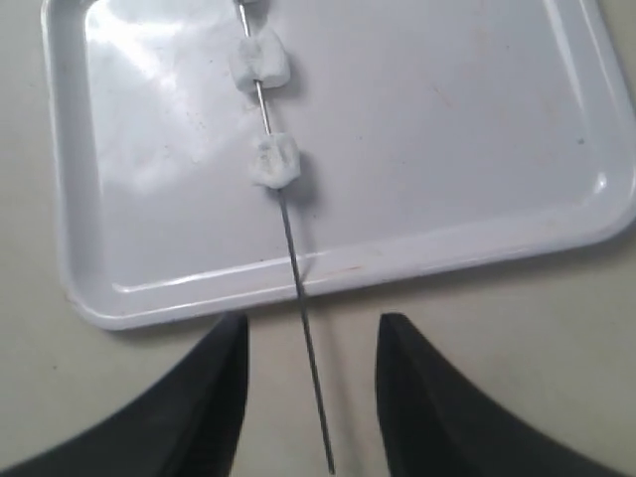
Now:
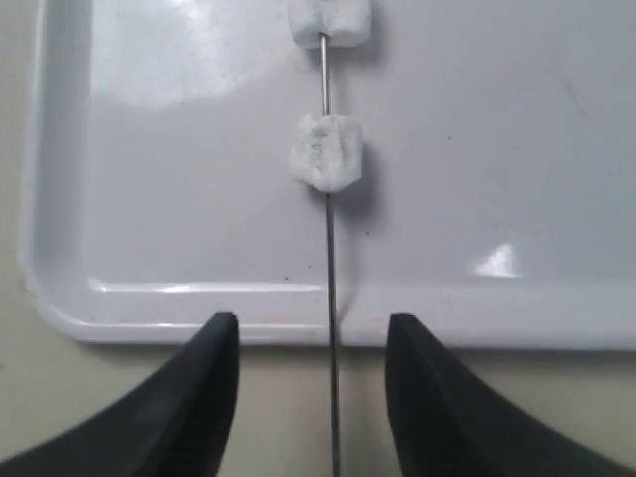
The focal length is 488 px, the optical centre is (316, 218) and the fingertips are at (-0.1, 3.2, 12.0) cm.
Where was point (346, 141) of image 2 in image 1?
[284, 150]
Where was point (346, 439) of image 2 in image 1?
[321, 368]
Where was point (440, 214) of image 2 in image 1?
[364, 192]
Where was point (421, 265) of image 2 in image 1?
[358, 231]
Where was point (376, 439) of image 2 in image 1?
[343, 364]
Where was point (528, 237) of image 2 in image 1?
[427, 195]
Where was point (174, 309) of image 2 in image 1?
[180, 294]
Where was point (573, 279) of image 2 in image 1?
[466, 219]
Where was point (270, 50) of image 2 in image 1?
[223, 98]
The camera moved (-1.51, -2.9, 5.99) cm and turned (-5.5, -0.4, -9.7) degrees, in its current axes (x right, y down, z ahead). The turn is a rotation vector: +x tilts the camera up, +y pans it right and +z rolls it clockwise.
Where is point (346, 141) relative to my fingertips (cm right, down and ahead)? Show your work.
In image 1: (284, 150)
Lens distortion: small
Without the rotation = (284, 150) rotated by (5.5, 0.4, 9.7) degrees = (303, 97)
Parallax in y = 97 - 141 = -44 px
Pixels from centre = 97 - 218 = -121 px
Depth = (focal length · move down - pixels from centre · move ahead) / parallax = (488 · (-2.9) - (-121) · 5.99) / (-44) = (-1415.2 - (-724.79)) / (-44) = -690.41 / (-44) = 15.7 cm
Right of the camera = (x - centre x) · depth / focal length = (346 - 316) · 15.7 / 488 = 1.0 cm
Down from the camera = (y - centre y) · depth / focal length = (141 - 218) · 15.7 / 488 = -2.5 cm
Offset = (right, down, depth) - fingertips = (1.0, -2.5, 15.7) - (-0.1, 3.2, 12.0) = (1.1, -5.7, 3.7) cm
Would the fingertips close on that exact spot? no
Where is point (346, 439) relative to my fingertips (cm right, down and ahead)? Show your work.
In image 1: (321, 368)
Lens distortion: small
Without the rotation = (321, 368) rotated by (5.5, 0.4, 9.7) degrees = (303, 317)
Parallax in y = 317 - 439 = -122 px
Pixels from centre = 317 - 218 = 99 px
Depth = (focal length · move down - pixels from centre · move ahead) / parallax = (488 · (-2.9) - 99 · 5.99) / (-122) = (-1415.2 - 593.01) / (-122) = -2008.21 / (-122) = 16.5 cm
Right of the camera = (x - centre x) · depth / focal length = (346 - 316) · 16.5 / 488 = 1.0 cm
Down from the camera = (y - centre y) · depth / focal length = (439 - 218) · 16.5 / 488 = 7.5 cm
Offset = (right, down, depth) - fingertips = (1.0, 7.5, 16.5) - (-0.1, 3.2, 12.0) = (1.1, 4.3, 4.5) cm
Would the fingertips close on that exact spot? no
